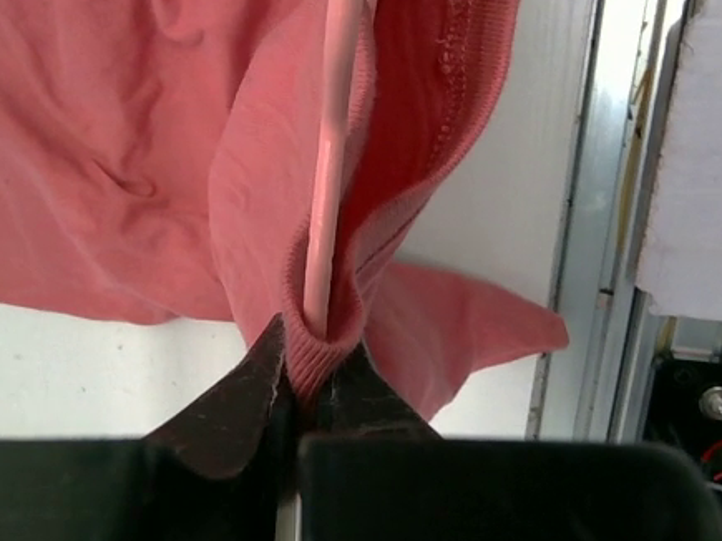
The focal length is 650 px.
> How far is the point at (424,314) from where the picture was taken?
Approx. 34.0 cm
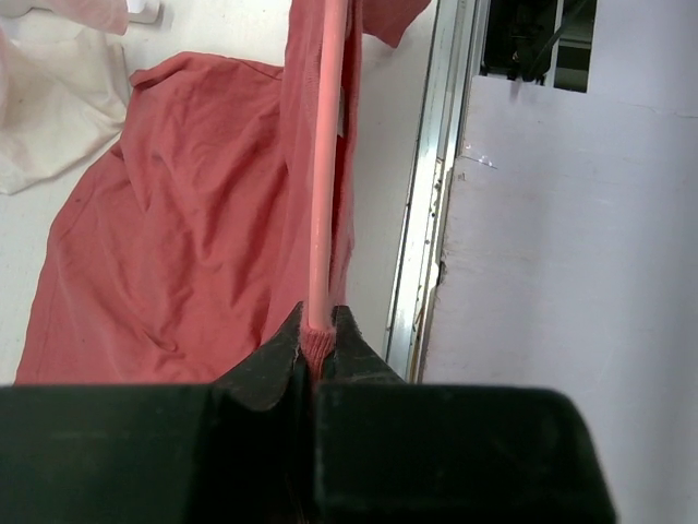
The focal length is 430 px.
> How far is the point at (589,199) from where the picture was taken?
Approx. 43.9 cm
